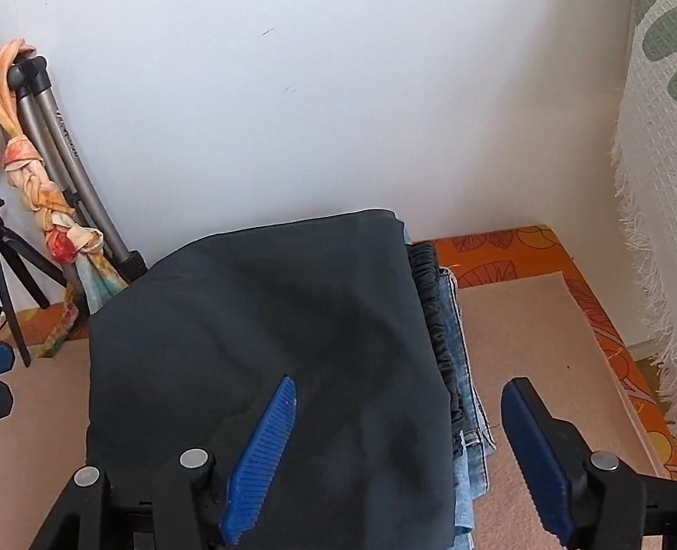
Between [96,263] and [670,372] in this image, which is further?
[96,263]

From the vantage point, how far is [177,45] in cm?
26.9

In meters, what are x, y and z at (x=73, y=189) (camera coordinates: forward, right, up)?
(0.289, -0.246, 0.077)

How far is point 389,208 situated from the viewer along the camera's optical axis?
0.38 m

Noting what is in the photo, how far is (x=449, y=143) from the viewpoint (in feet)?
1.09

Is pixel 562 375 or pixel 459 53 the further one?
pixel 459 53

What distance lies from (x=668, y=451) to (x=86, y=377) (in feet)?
1.72

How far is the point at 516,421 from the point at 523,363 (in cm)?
20.2

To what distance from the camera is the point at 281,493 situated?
0.538ft

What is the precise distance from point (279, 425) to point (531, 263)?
330mm

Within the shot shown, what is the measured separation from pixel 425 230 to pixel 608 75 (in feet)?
0.83

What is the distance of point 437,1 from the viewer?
0.817ft

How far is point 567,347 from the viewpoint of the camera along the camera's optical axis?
27.0 cm

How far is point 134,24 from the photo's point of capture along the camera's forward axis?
0.25 m

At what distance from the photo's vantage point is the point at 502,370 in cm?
27.0

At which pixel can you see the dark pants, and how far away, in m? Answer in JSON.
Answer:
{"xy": [279, 363], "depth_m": 0.227}

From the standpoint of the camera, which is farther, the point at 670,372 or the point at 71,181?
the point at 71,181

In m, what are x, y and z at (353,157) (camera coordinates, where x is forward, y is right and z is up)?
(0.344, 0.012, 0.107)
